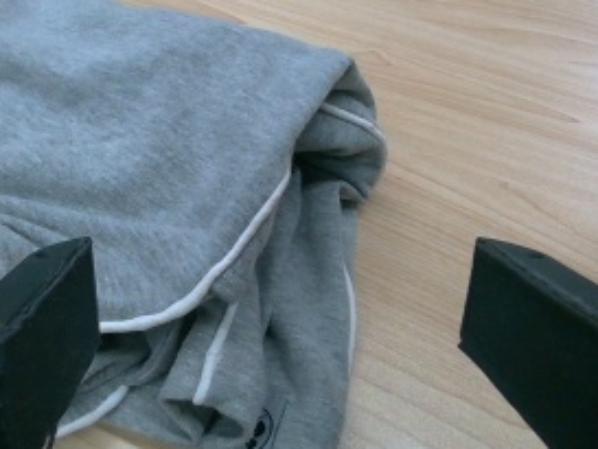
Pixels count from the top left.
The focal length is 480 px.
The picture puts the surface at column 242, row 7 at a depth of 11 inches.
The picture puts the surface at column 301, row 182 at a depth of 7 inches.
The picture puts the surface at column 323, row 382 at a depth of 6 inches.
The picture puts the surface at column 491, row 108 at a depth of 10 inches.
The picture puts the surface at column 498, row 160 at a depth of 9 inches.
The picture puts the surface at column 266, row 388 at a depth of 5 inches.
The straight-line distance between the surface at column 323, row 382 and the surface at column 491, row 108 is 7 inches.
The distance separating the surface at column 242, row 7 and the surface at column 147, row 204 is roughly 7 inches.
